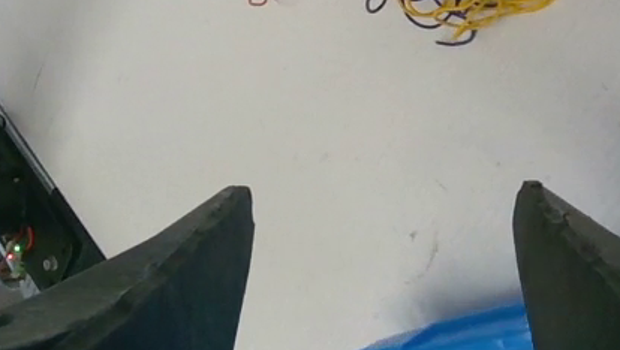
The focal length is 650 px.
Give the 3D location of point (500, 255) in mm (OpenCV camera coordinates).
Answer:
(105, 44, 350)

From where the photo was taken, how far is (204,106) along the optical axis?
489mm

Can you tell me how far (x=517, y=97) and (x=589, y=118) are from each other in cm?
4.0

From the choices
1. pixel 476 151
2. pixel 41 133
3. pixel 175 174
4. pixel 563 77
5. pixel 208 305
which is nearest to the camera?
pixel 208 305

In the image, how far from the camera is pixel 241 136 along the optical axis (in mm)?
467

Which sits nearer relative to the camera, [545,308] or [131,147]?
[545,308]

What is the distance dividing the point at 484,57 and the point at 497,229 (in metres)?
0.095

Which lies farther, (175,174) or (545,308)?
(175,174)

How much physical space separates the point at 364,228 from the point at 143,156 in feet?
0.726

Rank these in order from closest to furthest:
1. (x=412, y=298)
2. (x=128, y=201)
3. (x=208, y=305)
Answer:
(x=208, y=305)
(x=412, y=298)
(x=128, y=201)

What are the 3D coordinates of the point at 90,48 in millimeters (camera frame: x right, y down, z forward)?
(-187, -110, 577)

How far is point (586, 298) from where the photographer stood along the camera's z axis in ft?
0.308

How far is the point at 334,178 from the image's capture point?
417 millimetres

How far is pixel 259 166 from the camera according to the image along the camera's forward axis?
0.459 meters

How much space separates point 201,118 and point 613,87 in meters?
0.300

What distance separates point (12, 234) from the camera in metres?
0.672

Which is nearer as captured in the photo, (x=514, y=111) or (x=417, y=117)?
(x=514, y=111)

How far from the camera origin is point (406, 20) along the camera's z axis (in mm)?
368

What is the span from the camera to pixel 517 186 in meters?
0.337

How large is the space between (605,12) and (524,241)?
210mm

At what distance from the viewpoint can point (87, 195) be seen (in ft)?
1.973

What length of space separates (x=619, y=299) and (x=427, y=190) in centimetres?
29.5

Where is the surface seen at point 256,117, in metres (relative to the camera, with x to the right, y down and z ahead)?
(-0.035, -0.041, 0.455)
